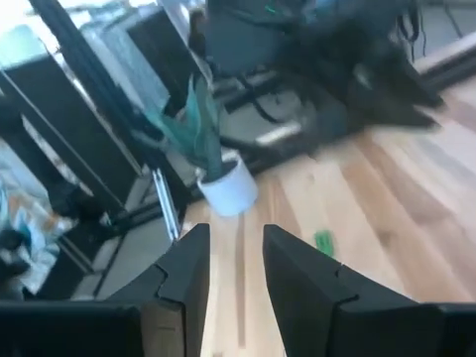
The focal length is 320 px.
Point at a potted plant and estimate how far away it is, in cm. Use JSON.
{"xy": [226, 182], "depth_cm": 56.9}
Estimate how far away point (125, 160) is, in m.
3.79
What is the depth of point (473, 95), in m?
0.50
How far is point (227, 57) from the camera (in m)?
0.26
